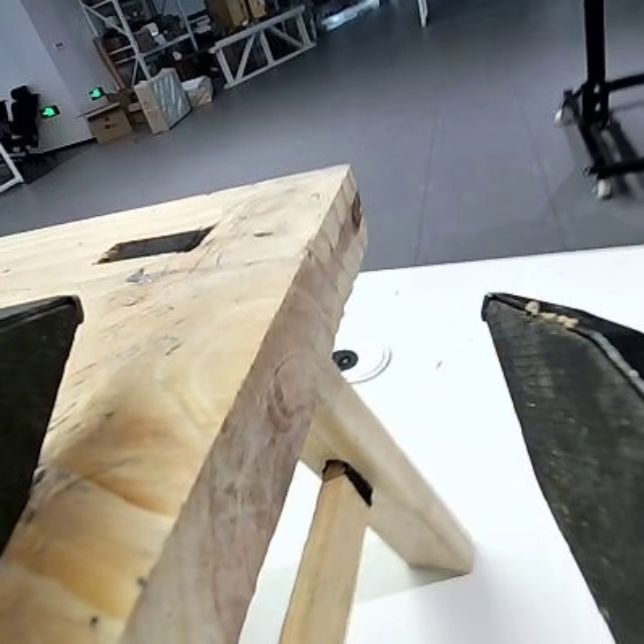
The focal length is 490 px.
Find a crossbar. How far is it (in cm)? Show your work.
Location: (326, 556)
Edges: (304, 551), (360, 562)
Apparent size = sqrt((360 - 304)^2 + (562 - 551)^2) = 57 px
Actual size ≈ 2.0 cm
Depth = focal length * actual size / apparent size = 490 * 2.0 / 57 = 17.2 cm
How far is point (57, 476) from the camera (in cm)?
7.8
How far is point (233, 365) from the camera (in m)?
0.098
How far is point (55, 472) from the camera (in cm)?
7.9
